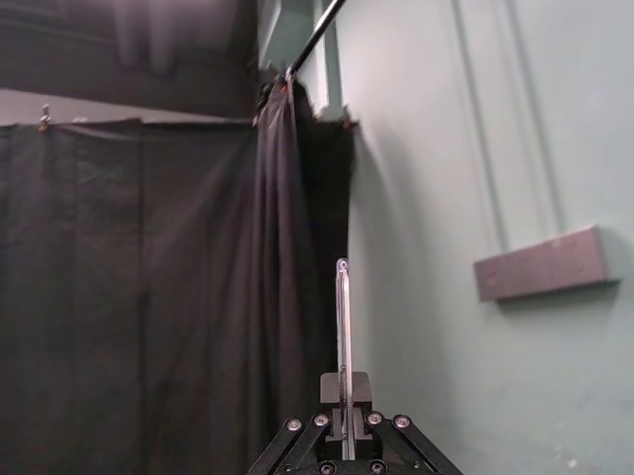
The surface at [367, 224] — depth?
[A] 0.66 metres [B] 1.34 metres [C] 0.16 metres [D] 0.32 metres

B

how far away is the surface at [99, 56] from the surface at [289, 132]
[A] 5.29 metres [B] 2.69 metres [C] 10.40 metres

B

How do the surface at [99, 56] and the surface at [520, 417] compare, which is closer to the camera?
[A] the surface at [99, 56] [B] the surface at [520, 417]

B

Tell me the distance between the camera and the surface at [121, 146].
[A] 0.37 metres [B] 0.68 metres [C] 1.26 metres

C

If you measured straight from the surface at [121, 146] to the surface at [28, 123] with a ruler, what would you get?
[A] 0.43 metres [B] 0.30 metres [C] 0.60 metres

B

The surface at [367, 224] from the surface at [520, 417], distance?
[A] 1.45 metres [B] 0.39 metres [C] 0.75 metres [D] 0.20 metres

C

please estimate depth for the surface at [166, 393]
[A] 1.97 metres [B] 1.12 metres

B

